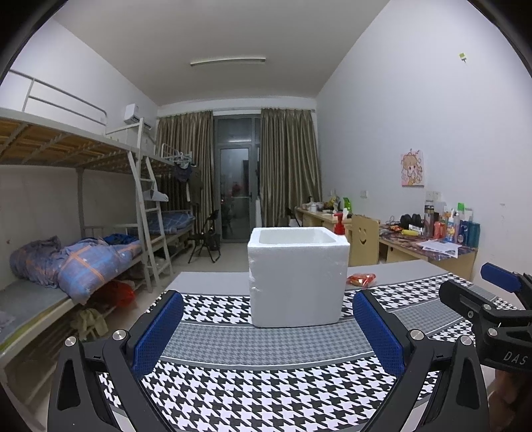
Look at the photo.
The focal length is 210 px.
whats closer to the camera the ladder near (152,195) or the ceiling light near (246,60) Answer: The ladder
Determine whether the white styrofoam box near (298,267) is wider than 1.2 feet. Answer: No
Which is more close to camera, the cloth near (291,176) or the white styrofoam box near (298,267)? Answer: The white styrofoam box
